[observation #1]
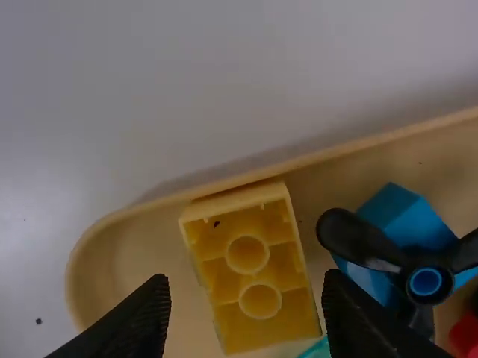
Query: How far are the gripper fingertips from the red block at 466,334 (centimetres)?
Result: 8.6 cm
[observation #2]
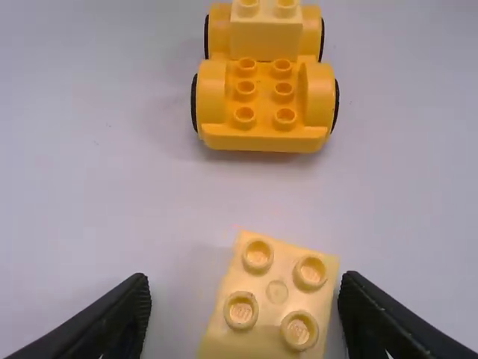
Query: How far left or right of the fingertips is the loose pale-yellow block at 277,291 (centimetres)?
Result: right by 0.9 cm
